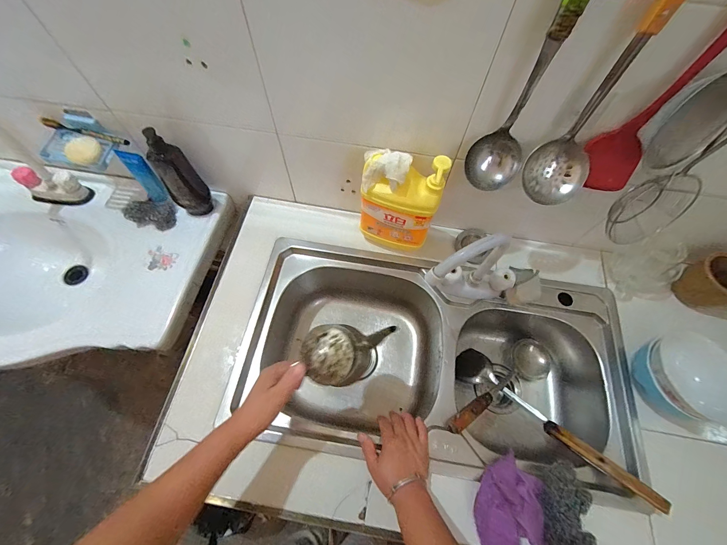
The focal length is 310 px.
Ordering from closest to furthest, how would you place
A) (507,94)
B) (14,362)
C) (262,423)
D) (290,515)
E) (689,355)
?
1. (262,423)
2. (507,94)
3. (290,515)
4. (689,355)
5. (14,362)

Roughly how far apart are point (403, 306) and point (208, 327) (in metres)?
0.447

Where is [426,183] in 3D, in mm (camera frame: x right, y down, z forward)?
(110, -155, 542)

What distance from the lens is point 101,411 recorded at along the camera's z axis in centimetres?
126.1

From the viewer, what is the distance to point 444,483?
58.4 cm

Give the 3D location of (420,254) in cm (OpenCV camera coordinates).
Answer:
(13.6, -4.4, 73.9)

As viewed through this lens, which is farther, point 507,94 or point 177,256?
point 177,256

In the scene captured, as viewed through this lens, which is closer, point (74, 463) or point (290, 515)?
point (290, 515)

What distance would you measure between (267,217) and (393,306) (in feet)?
1.240

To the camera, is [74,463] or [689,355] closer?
[689,355]

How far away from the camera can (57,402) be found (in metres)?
1.281

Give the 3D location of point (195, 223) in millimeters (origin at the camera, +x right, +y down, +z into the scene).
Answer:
(-405, -119, 752)

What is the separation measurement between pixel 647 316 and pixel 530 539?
0.500 m

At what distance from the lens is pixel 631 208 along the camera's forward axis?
0.565 metres

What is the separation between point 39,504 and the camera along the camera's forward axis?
3.856 ft

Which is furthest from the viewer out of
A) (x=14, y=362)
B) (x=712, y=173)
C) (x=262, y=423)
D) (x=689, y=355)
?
(x=712, y=173)

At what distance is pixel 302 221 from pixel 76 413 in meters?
1.361

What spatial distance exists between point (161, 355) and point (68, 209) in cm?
76.2

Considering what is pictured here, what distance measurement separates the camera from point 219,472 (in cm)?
37.5

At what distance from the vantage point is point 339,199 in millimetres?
713

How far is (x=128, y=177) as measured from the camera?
789 mm

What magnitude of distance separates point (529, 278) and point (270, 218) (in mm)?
579

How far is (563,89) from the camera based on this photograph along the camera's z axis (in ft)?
1.396
